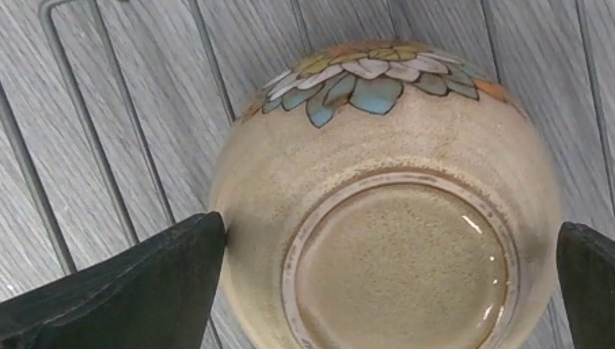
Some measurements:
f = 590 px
(1) What depth would a depth sensor at the camera report for the beige bowl at (390, 243), in mm?
Solution: 137 mm, roughly.
(2) what depth is the point at (156, 72) at
Use mm.
Solution: The camera is 220 mm from the point at (156, 72).
(3) Tell me how much more distant the point at (112, 184) is than the point at (460, 260). Use mm.
Solution: That's about 93 mm.
(4) Does the point at (276, 211) lie farther from the camera than the point at (399, 23)? (Y/N)
Solution: N
(5) How much distance separates the camera from the point at (8, 170), in mm?
Solution: The point at (8, 170) sits about 232 mm away.
(6) does the point at (131, 209) sit further than 100 mm away from the lens
(Y/N)
Solution: Y
(7) Between the point at (131, 209) and the beige bowl at (390, 243), how far is it, in mm?
Solution: ~129 mm
